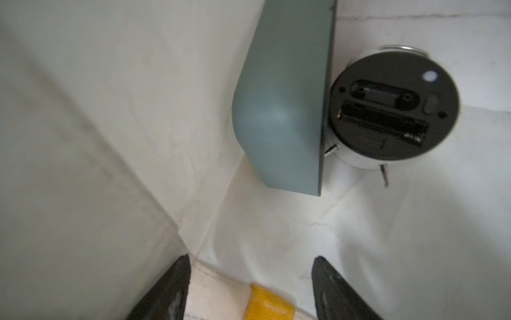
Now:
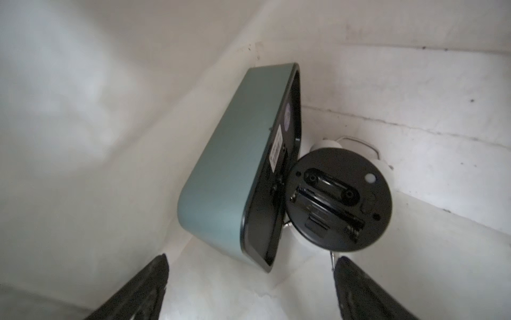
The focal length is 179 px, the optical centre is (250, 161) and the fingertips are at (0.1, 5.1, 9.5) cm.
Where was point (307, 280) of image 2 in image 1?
[356, 205]
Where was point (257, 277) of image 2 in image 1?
[303, 209]
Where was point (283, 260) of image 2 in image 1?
[327, 189]
